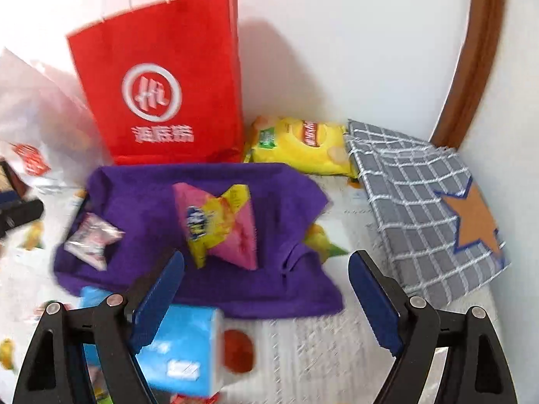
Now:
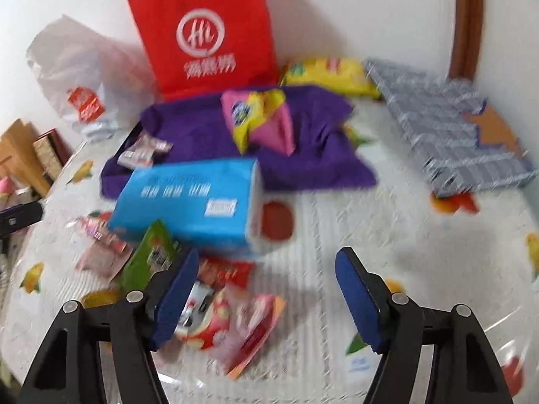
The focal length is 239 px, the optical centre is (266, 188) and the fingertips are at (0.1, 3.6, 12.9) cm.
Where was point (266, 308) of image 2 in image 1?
out of view
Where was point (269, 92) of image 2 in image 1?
[230, 192]
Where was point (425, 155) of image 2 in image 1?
[400, 278]
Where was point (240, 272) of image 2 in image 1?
out of view
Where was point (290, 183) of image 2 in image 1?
[251, 314]
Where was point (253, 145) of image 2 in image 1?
[211, 258]
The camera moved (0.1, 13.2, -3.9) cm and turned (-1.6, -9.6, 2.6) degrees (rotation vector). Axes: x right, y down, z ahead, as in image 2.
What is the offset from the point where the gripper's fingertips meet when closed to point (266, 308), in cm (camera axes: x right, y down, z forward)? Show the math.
In image 1: out of view, so can't triangulate
Depth by eye ≈ 15.5 cm
Right of the camera ≈ 0.0 cm
Down from the camera ≈ 8.5 cm
From the fingertips = (right, down, depth) − fingertips = (0.0, 8.5, 15.5) − (0.1, 3.6, 12.9) = (-0.1, 4.9, 2.6) cm
Between the fingers? no
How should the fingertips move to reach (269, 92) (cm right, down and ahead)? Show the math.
In image 1: (230, 192)
Lens distortion: small
Without the rotation = (230, 192) rotated by (1.6, 9.6, -2.6) degrees = (270, 186)
Shift in y = 186 − 92 = 94 px
Pixels from centre = 186 − 188 = -2 px
Depth = (focal length × move down − pixels from centre × move ahead) / shift = (239 × 13.2 − (-2) × (-3.9)) / 94 = (3154.8 − 7.8) / 94 = 3147 / 94 = 33.5 cm
Right of the camera ≈ 0.4 cm
Down from the camera ≈ -14.2 cm
From the fingertips = (right, down, depth) − fingertips = (0.4, -14.2, 33.5) − (0.1, 3.6, 12.9) = (0.3, -17.8, 20.6) cm
Between the fingers? no
